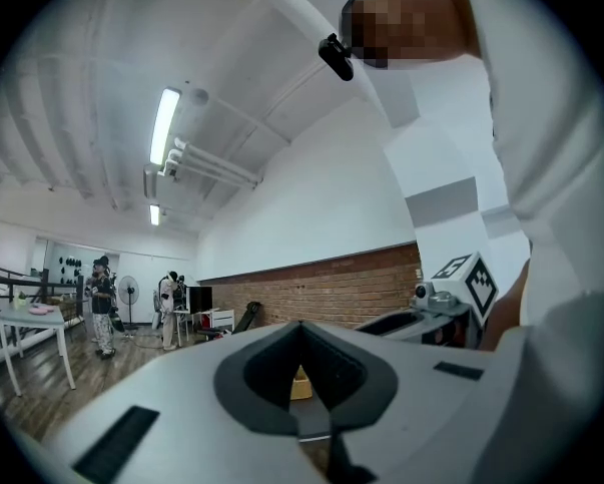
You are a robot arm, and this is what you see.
Point (356, 251) and point (321, 185): which of them is farther from the lens?
Answer:
point (321, 185)
What's the depth of point (384, 142) in this frame? Round it. Say it as you would aloud.
Answer:
eighty-four centimetres
Estimate, in the real 3D scene, the distance from point (267, 192) to point (239, 171). Round it. Say it as you would aloud.
Answer:
fifty-two centimetres
In this image, is point (423, 172) over 40 centimetres away from the camera? (Y/N)
Answer:
Y
Who is nearer to the camera, point (239, 171) or point (186, 147)?
Answer:
point (186, 147)
